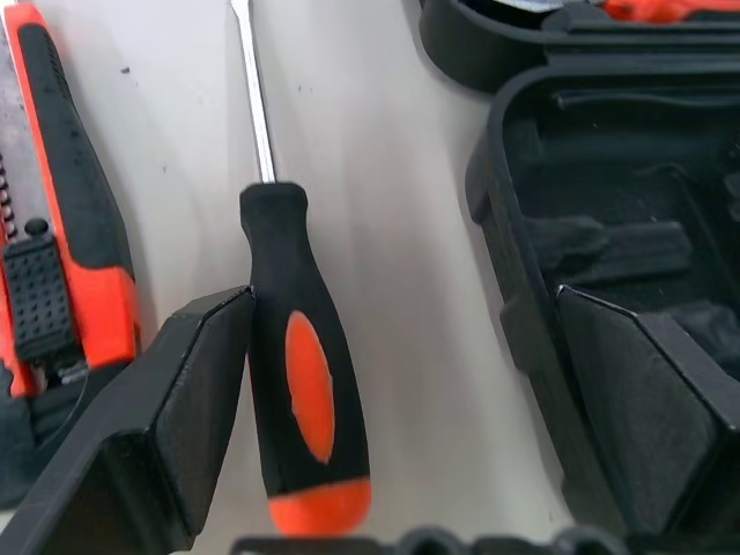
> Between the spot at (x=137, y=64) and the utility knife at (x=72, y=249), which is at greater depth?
The spot at (x=137, y=64)
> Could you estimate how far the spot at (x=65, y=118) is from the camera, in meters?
0.117 meters
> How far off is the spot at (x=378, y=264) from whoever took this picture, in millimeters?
128 millimeters
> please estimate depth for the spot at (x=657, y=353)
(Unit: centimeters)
7.0 centimeters
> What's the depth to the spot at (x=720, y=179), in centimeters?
14.4 centimeters
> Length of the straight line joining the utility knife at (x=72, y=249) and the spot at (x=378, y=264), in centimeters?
7.5 centimeters
